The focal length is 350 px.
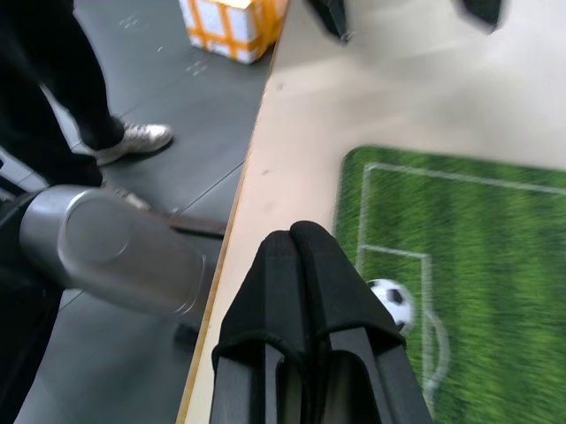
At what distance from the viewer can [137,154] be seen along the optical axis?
1081 mm

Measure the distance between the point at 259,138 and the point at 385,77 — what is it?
0.090 metres

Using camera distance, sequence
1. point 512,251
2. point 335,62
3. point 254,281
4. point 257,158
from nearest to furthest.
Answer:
point 254,281 < point 512,251 < point 257,158 < point 335,62

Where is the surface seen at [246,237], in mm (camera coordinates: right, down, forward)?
(-15, 12, 166)

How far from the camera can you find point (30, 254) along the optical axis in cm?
28.5

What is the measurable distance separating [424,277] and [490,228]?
4.1cm

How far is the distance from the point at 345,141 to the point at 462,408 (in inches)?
5.22

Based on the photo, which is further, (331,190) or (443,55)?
(443,55)

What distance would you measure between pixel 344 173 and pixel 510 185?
0.081 meters

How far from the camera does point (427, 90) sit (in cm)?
20.9

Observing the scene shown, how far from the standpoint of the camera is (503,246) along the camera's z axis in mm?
154

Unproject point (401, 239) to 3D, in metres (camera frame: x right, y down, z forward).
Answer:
(0.057, 0.013, 0.160)

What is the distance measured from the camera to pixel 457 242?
0.157 m

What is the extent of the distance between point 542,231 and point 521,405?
0.249 ft

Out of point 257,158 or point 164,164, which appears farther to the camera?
point 164,164

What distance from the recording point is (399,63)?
0.223 m

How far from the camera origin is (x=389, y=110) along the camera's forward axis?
7.97 inches

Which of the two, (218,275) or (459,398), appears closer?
(459,398)

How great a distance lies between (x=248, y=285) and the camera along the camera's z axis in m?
0.071

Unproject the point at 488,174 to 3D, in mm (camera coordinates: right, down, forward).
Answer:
(106, -18, 174)

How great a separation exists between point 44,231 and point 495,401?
309mm

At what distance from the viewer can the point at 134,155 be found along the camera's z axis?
107.9 cm

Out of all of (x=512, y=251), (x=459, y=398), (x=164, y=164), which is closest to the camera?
(x=459, y=398)
